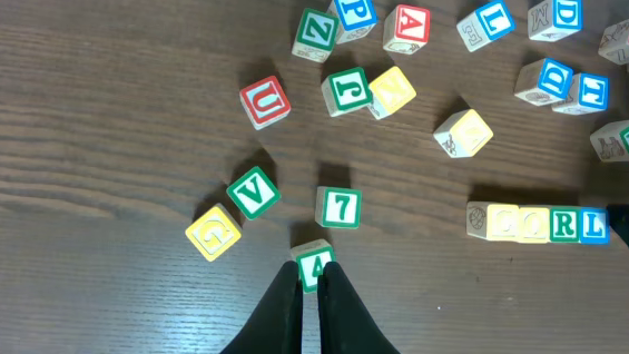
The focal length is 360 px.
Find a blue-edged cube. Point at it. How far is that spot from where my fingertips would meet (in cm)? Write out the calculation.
Where the fingertips would meet: pixel (304, 282), depth: about 9.5 cm
Blue-edged cube: pixel (543, 82), depth: about 31.6 cm
Forward = object depth - fingertip depth = 31.6 - 9.5 = 22.1 cm
Right of the fingertips: about 20.9 cm
Down from the fingertips: about -9.6 cm
Distance = sqrt(forward^2 + right^2 + down^2) = sqrt(22.1^2 + 20.9^2 + (-9.6)^2) = 31.9 cm
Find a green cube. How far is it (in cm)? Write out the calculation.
Position in the image: (254, 193)
Edges: (240, 177), (266, 209)
Apparent size = sqrt((266 - 240)^2 + (209 - 177)^2) = 41 px
Real size: about 3.1 cm
Distance from the camera = focal length * real size / apparent size = 360 * 3.1 / 41 = 27.2 cm
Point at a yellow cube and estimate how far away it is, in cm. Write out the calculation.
Position in the image: (214, 230)
Edges: (196, 248), (232, 217)
Apparent size = sqrt((232 - 196)^2 + (248 - 217)^2) = 48 px
Real size: about 3.3 cm
Distance from the camera = focal length * real size / apparent size = 360 * 3.3 / 48 = 24.8 cm
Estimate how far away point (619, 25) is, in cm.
34.9
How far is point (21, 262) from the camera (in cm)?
27.0
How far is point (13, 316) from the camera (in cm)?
26.8
